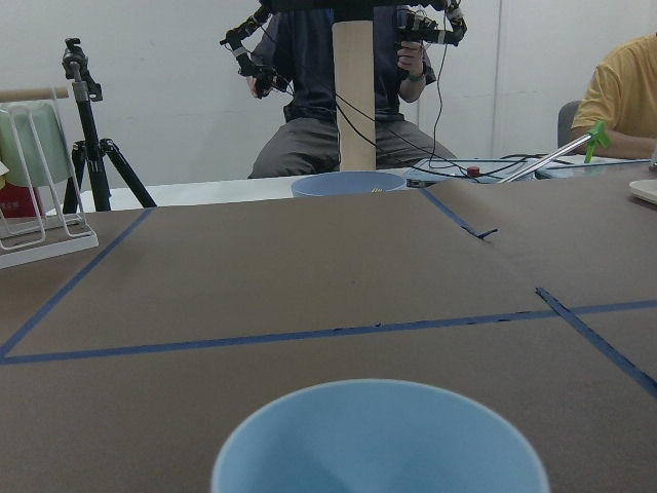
The spot at (89, 371) appears at a camera distance of 0.313 metres.
Measured from the camera, the spot at (172, 96) is 2.355 metres away.
In this image, the depth of the spot at (95, 156) is roughly 0.804 metres.
The spot at (74, 409) appears at a camera distance of 0.276 metres.
The distance from the camera to the spot at (2, 428) is 0.264 metres.
Between the spot at (2, 428) and the spot at (89, 371), the distance is 0.058 metres.
